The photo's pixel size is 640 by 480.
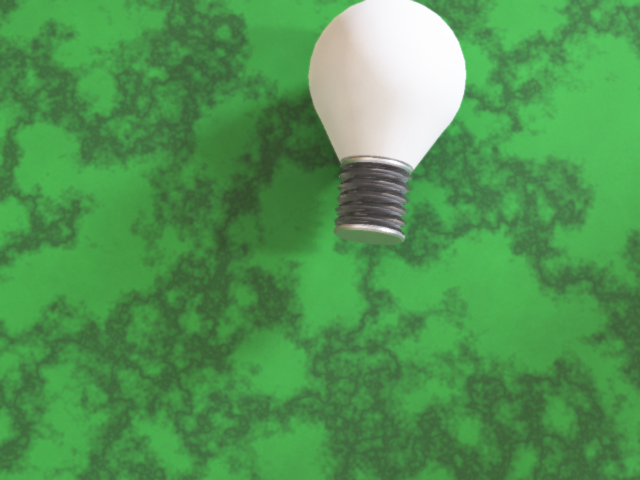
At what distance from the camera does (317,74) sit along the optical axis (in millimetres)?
371

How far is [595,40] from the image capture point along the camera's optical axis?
0.416 meters

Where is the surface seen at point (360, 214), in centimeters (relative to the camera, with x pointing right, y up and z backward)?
(1.4, 0.9, -36.3)

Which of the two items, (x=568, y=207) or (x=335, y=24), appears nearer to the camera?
(x=335, y=24)

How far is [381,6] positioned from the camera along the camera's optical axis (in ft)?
1.202

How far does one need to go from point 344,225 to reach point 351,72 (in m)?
0.052

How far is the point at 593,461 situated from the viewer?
1.266 feet

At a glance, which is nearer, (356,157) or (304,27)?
(356,157)

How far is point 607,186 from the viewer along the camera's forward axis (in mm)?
405

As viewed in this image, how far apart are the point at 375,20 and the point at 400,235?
0.073 metres

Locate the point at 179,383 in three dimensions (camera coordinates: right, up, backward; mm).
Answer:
(-51, -52, -391)

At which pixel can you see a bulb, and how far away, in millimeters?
(383, 107), 359 millimeters

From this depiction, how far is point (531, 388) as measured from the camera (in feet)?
1.282

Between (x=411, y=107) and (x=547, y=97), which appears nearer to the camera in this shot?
(x=411, y=107)

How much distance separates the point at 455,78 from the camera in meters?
0.368

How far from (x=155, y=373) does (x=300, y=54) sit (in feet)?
0.439

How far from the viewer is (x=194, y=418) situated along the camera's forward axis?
0.389 m

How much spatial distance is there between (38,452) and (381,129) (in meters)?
0.169
